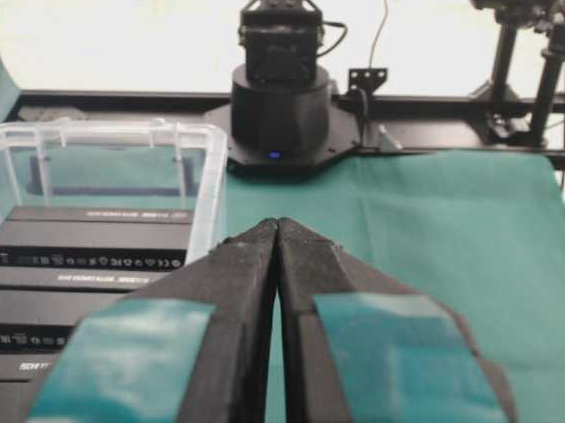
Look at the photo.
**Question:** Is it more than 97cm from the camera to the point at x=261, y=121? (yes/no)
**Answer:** no

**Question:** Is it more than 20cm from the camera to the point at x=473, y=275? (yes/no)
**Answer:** no

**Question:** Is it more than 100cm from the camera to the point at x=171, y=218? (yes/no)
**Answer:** no

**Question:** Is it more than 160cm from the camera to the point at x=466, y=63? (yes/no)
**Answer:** yes

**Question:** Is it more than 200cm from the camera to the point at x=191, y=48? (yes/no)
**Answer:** yes

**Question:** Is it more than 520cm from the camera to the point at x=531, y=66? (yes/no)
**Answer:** no

